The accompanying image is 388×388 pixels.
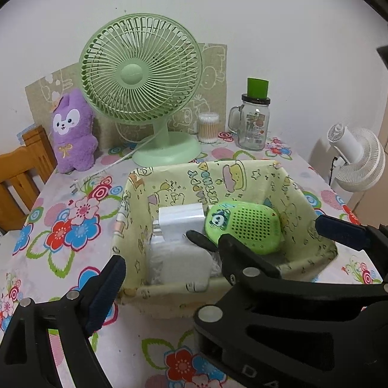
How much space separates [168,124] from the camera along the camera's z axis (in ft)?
1.71

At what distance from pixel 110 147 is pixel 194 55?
14.96 inches

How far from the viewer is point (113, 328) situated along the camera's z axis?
0.16 meters

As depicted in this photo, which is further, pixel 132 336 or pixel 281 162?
pixel 281 162

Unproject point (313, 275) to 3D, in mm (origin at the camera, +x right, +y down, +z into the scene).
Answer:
(114, 74, 133)

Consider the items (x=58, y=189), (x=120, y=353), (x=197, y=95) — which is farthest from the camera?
(x=197, y=95)

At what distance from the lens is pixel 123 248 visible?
145mm

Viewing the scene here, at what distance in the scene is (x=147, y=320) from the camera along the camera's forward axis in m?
0.17

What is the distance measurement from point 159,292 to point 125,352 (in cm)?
12.5

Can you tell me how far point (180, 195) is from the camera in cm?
24.4

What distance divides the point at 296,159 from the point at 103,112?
0.47 m

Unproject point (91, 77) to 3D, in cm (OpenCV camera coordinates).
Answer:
(-17.4, -20.7, 23.5)

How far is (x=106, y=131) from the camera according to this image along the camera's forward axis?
1.580 ft

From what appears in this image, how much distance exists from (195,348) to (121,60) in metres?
0.40

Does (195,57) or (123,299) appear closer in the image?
(123,299)

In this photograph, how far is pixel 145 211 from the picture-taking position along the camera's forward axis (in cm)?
23.3

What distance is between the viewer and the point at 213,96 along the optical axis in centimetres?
49.3
